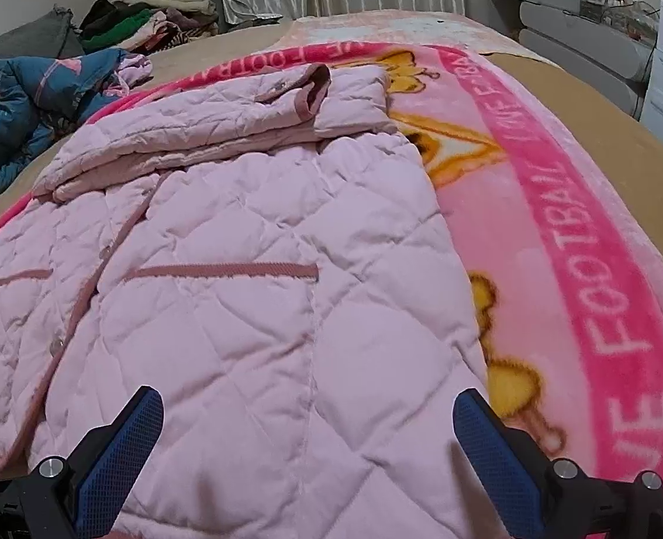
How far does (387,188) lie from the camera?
0.271 m

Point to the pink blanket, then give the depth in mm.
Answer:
(604, 272), 221 mm

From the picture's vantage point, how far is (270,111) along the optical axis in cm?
33.3

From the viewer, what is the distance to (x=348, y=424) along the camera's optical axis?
143 millimetres

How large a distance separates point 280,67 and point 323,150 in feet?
1.578

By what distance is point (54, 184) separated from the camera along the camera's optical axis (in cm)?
37.4

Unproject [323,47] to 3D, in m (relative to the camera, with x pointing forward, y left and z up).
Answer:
(0.661, 0.009, 0.475)

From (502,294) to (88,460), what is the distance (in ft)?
0.776

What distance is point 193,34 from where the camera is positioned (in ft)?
6.358

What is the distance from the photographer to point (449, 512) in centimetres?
10.7

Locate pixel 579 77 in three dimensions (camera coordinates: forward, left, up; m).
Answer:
(1.218, -1.184, 0.926)

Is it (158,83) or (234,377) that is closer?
(234,377)

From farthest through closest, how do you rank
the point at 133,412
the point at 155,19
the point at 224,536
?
the point at 155,19, the point at 224,536, the point at 133,412

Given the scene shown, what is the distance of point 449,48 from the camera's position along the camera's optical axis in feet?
2.054

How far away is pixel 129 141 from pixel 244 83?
0.161 metres

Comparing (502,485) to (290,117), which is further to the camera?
(290,117)

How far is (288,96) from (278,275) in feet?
0.758

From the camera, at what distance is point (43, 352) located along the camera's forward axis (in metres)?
0.199
